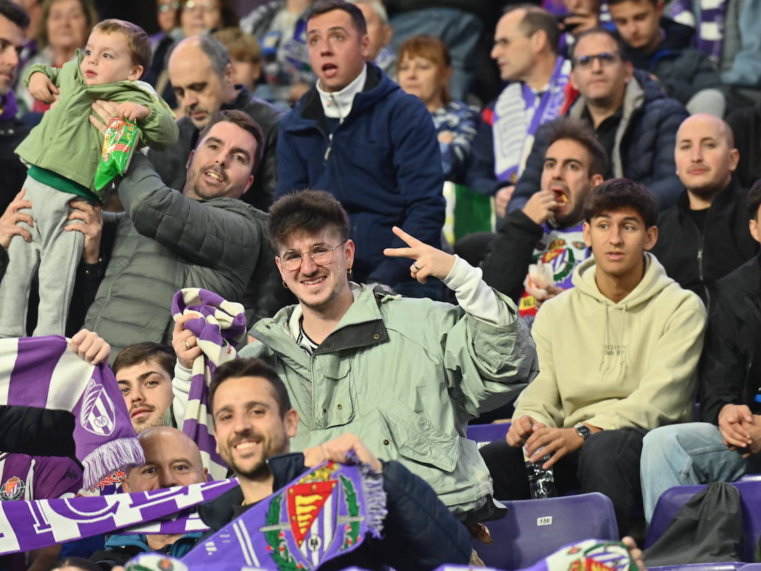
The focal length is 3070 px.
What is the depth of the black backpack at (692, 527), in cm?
1038.3
